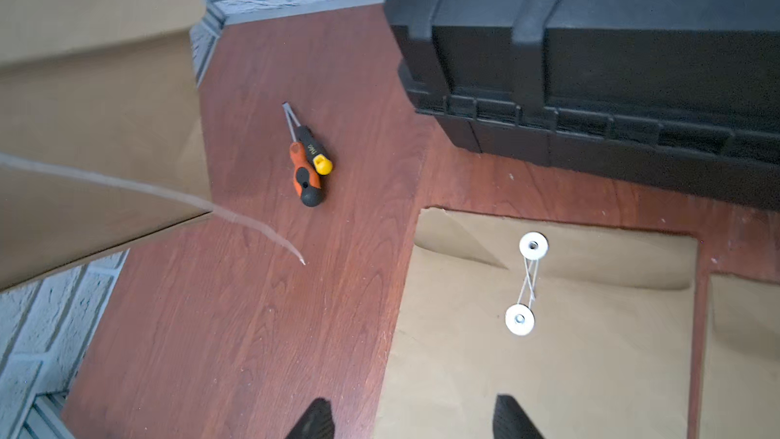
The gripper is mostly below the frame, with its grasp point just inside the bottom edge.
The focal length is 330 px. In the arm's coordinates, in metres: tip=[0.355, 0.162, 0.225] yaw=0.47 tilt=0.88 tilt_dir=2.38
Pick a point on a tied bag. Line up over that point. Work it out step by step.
Tied bag: pixel (546, 374)
Where the gripper would land: (509, 379)
Offset right in the picture ≈ 0.031 m
Offset up in the picture ≈ 0.004 m
Picture right, in the arm's axes = (cos(yaw), sin(yaw)) = (cos(0.47), sin(0.47)) = (0.892, 0.453)
Picture up, in the arm's axes = (-sin(yaw), cos(yaw)) = (-0.453, 0.892)
Move = offset right · picture right + offset up · picture up = 0.031 · (0.892, 0.453) + 0.004 · (-0.453, 0.892) = (0.026, 0.018) m
New position = tip + move = (0.355, 0.162) + (0.026, 0.018) = (0.381, 0.180) m
Distance to move = √(0.026² + 0.018²) = 0.032 m
Lined up before the move (within 0.02 m)? 0.032 ≥ 0.02, so no
